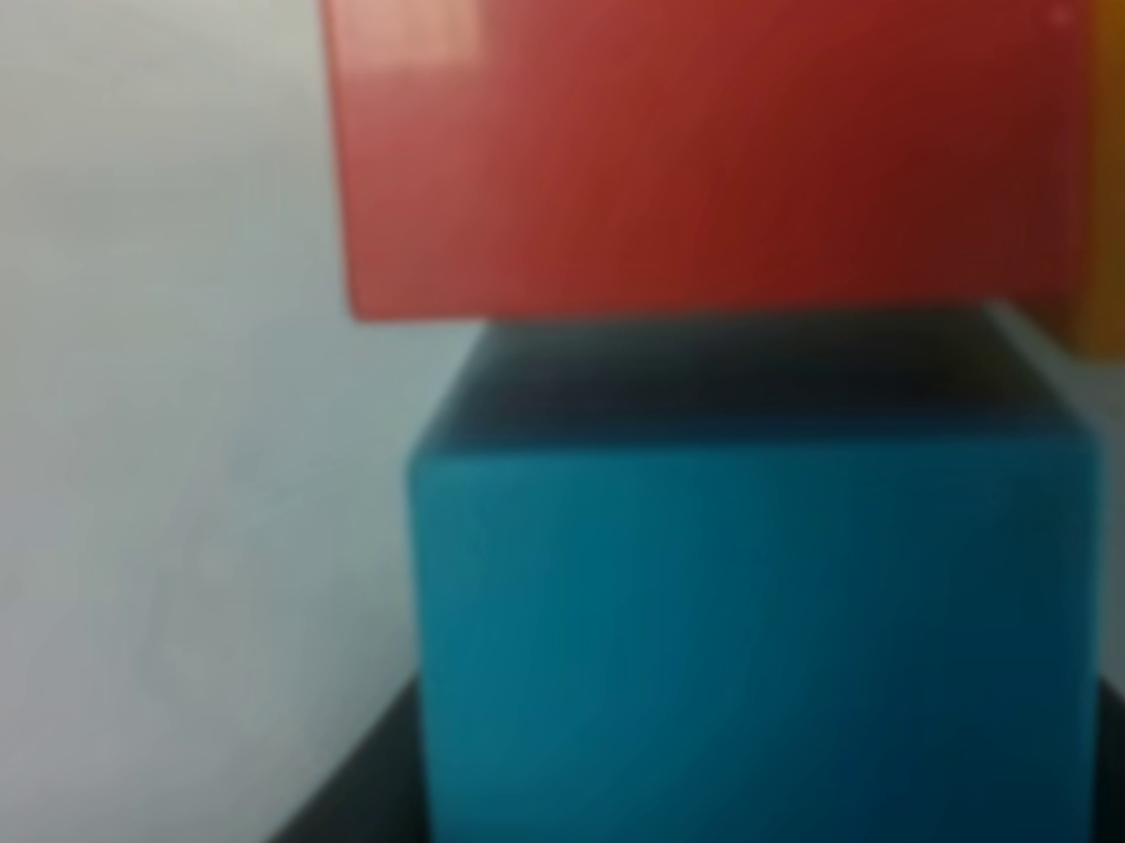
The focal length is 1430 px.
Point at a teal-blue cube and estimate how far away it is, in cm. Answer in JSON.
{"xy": [760, 578], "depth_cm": 8.3}
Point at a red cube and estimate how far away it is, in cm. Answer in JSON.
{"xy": [682, 48], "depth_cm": 7.6}
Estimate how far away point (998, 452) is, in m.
0.08
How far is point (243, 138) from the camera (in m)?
0.11
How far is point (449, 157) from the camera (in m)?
0.08
